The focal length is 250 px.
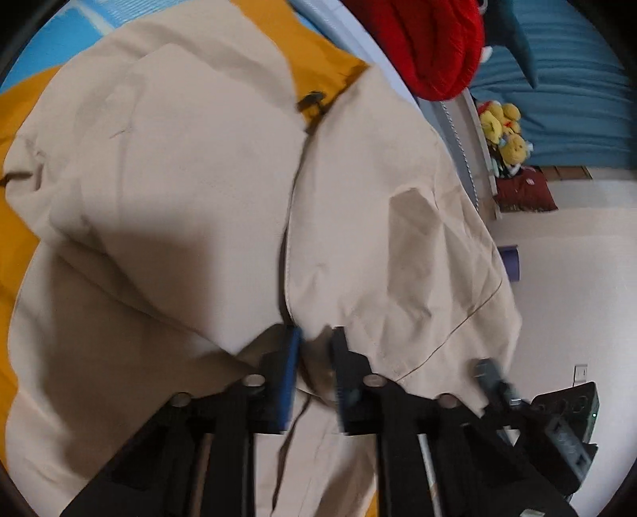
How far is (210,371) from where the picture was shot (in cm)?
11.2

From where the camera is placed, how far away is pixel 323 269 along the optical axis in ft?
0.455

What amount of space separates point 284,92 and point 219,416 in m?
0.187

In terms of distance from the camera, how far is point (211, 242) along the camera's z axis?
10.5cm

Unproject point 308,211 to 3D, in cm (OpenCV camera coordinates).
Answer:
(-0.5, -3.3, 13.7)

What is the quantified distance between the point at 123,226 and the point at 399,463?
125 mm

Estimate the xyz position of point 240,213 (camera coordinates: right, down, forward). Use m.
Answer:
(-0.038, -0.028, 0.117)

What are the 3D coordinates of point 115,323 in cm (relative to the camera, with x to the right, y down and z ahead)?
(-8.9, 2.4, 7.9)

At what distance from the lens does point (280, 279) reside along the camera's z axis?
129 mm

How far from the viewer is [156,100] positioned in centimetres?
8.0

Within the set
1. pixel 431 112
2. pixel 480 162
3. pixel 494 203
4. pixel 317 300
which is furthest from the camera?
pixel 494 203

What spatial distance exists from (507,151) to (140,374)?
1.429 meters

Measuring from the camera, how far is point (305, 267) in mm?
131

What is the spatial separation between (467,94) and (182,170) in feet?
3.651

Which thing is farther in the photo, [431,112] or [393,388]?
[431,112]

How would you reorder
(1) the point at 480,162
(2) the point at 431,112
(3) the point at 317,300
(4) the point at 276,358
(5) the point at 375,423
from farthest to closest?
(1) the point at 480,162 → (2) the point at 431,112 → (3) the point at 317,300 → (4) the point at 276,358 → (5) the point at 375,423

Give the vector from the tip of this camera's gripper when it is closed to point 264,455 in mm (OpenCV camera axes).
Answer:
(-37, 97, 3)

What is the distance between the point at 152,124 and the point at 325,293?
0.129m

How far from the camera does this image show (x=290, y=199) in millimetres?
138

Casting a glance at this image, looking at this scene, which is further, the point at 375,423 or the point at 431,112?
the point at 431,112

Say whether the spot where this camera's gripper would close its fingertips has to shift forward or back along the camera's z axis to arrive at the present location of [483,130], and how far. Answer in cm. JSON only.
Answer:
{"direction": "forward", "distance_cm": 63.9}

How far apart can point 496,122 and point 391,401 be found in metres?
1.231

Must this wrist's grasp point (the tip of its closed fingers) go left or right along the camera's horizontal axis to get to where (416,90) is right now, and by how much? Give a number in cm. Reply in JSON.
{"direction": "right", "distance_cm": 21.9}

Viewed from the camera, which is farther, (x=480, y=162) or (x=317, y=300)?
(x=480, y=162)

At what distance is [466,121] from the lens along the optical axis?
781mm

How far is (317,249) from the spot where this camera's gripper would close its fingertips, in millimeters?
46

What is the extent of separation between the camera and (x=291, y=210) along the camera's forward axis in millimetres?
135
